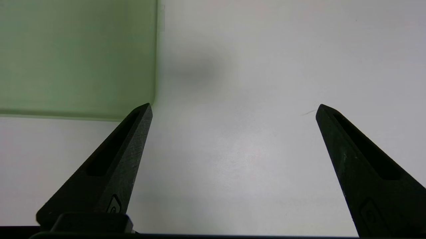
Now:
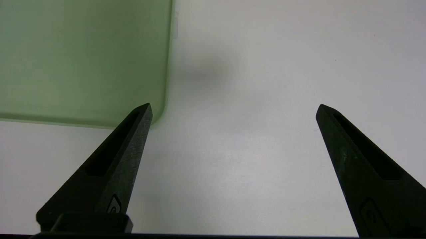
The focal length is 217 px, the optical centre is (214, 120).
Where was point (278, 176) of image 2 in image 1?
[275, 170]
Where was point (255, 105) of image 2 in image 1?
[249, 98]
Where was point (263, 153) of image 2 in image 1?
[260, 147]
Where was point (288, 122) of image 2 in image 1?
[283, 115]
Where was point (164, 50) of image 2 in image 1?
[153, 44]
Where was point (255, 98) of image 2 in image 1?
[249, 90]
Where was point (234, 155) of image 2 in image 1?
[229, 151]
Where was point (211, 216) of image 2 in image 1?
[208, 214]
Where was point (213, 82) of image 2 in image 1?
[205, 76]
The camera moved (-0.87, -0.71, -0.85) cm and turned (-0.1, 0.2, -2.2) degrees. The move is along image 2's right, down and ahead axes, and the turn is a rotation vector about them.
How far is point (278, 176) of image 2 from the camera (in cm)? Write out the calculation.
Match in image 1: (275, 170)
Lens distortion: small
Corrected for the turn = (275, 170) rotated by (0.1, -0.2, 2.2) degrees = (272, 172)
Disparity in x = 272 - 278 = -6 px, too small to triangulate
Depth by eye: about 27.8 cm
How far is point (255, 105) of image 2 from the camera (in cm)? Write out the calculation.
Match in image 1: (249, 98)
Lens distortion: small
Corrected for the turn = (249, 98) rotated by (0.1, -0.2, 2.2) degrees = (249, 99)
Disparity in x = 249 - 255 = -6 px, too small to triangulate
Depth by eye: about 26.7 cm
